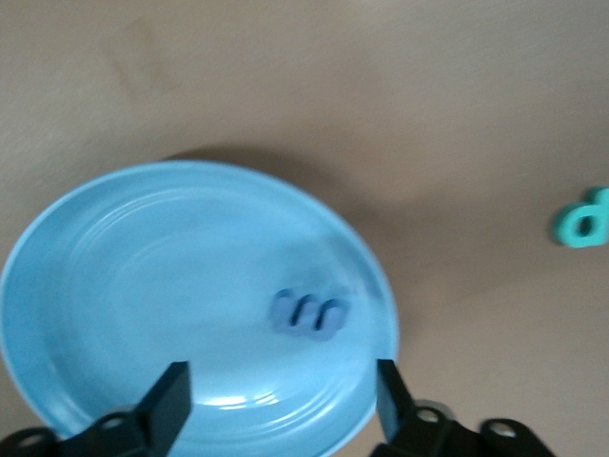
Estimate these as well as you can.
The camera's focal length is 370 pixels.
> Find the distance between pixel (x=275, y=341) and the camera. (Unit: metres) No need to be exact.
approx. 0.21 m
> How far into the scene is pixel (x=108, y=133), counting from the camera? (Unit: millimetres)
approx. 171 mm
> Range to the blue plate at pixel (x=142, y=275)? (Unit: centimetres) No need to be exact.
approx. 19 cm
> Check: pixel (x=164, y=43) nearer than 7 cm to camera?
no
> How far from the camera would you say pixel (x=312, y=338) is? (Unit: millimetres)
approx. 205 mm
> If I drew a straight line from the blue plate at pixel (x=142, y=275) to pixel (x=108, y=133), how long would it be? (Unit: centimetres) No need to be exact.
approx. 7 cm
